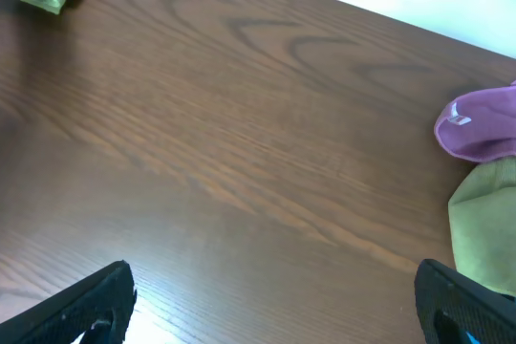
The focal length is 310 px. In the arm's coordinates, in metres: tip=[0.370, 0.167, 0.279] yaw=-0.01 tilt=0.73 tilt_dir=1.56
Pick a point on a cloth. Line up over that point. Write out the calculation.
Cloth: pixel (513, 205)
Spot straight below the gripper: (268, 272)
Offset right in the picture ≈ 0.281 m
Offset up in the picture ≈ 0.075 m
Picture right, in the arm's axes = (cos(yaw), sin(yaw)) = (cos(-0.01), sin(-0.01)) = (1.000, -0.010)
Picture up, in the arm's axes = (-sin(yaw), cos(yaw)) = (0.010, 1.000)
Move = offset right × picture right + offset up × picture up = 0.281 × (1.000, -0.010) + 0.075 × (0.010, 1.000) = (0.282, 0.072) m
New position = tip + move = (0.370, 0.167) + (0.282, 0.072) = (0.652, 0.239) m
Distance to move = √(0.282² + 0.072²) = 0.291 m
Already lined up (within 0.02 m)? 0.291 ≥ 0.02, so no
